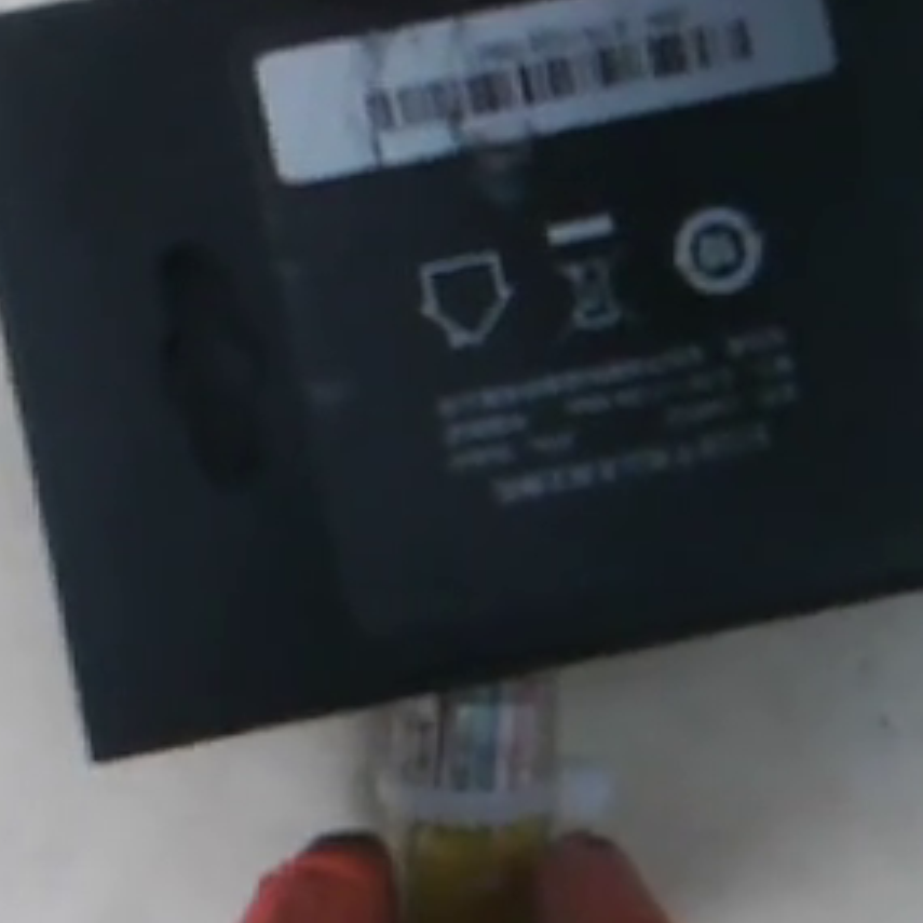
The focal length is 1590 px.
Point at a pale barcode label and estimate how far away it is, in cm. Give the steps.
Position in the image: (736, 27)
Edge pixels: (265, 124), (827, 11)
Size in pixels = sqrt((827 - 265)^2 + (124 - 11)^2) = 573 px
Physical size: about 3.7 cm
Depth = focal length * physical size / size in pixels = 1590 * 3.7 / 573 = 10.3 cm
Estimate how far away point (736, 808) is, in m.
0.134
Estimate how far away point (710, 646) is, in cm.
13.4
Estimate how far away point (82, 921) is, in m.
0.130
